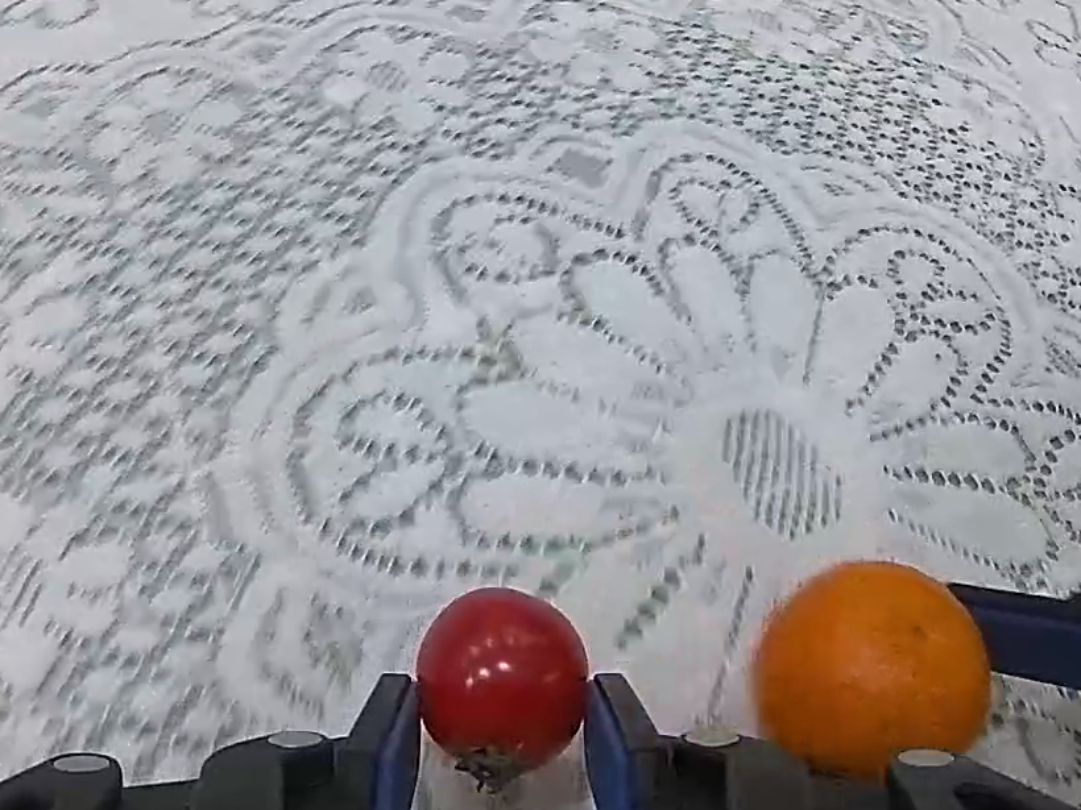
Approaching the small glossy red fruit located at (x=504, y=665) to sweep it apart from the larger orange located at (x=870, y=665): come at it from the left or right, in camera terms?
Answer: Right
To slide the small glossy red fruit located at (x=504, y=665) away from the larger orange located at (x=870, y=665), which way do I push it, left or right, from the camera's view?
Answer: Left
